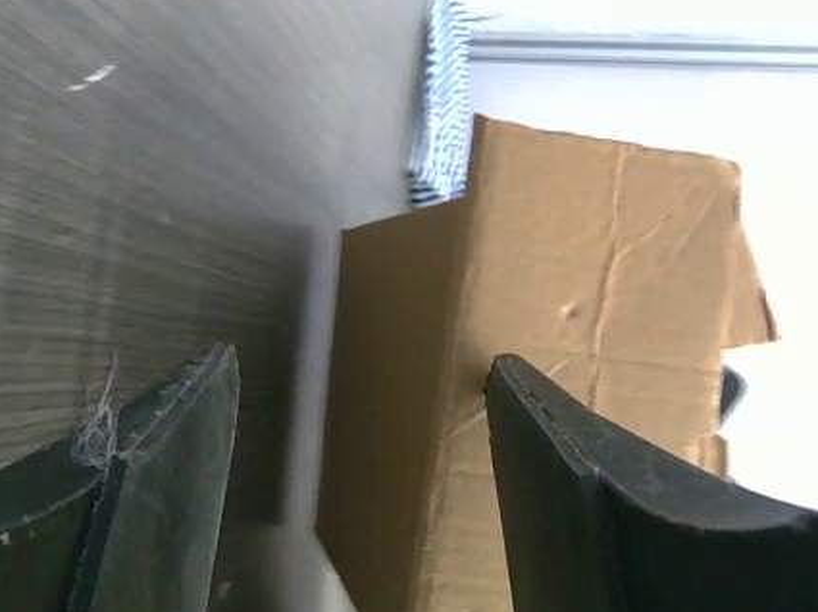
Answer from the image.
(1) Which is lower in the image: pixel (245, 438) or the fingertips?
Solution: In the image, pixel (245, 438) appears lower than the fingertips.
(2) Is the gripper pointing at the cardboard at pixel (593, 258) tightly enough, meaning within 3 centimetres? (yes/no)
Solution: No
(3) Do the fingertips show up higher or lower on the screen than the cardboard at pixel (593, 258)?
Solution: The fingertips are lower in the camera image.
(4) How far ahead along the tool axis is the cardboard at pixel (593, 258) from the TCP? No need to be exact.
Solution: 1 inch along the approach axis.
